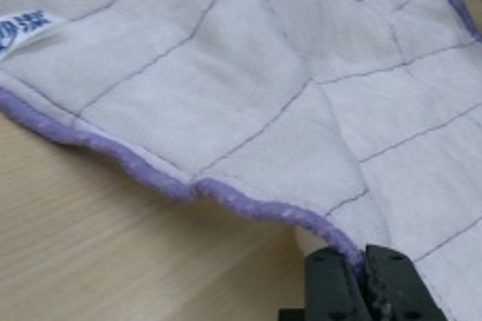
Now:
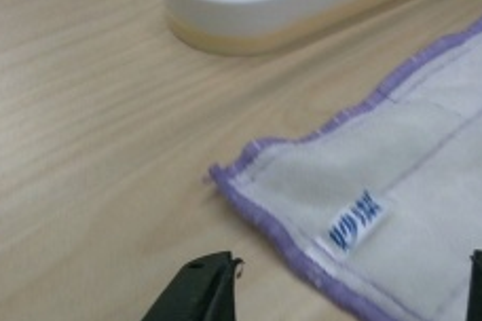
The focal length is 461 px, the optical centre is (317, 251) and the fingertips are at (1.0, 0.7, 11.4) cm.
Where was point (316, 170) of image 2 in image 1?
out of view
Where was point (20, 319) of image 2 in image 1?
out of view
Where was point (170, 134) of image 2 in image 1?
out of view
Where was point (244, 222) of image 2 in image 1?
out of view
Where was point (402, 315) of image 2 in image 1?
[48, 107]
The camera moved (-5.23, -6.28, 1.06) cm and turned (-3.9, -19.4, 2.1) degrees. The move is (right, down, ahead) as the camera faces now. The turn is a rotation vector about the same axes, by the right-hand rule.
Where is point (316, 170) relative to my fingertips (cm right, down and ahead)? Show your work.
Match in image 1: out of view, so can't triangulate
Depth by eye ≈ 17.3 cm
Right of the camera = (x − centre x) × depth / focal length = (316 − 317) × 17.3 / 461 = 0.0 cm
Down from the camera = (y − centre y) × depth / focal length = (170 − 251) × 17.3 / 461 = -3.0 cm
From the fingertips = (right, down, depth) − fingertips = (0.0, -3.0, 17.3) − (1.0, 0.7, 11.4) = (-1.0, -3.7, 5.9) cm
Between the fingers? no
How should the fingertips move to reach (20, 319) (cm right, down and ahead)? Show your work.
Match in image 1: out of view, so can't triangulate
Depth by eye ≈ 13.3 cm
Right of the camera = (x − centre x) × depth / focal length = (20 − 317) × 13.3 / 461 = -8.6 cm
Down from the camera = (y − centre y) × depth / focal length = (319 − 251) × 13.3 / 461 = 2.0 cm
From the fingertips = (right, down, depth) − fingertips = (-8.6, 2.0, 13.3) − (1.0, 0.7, 11.4) = (-9.6, 1.3, 1.9) cm
Between the fingers? no
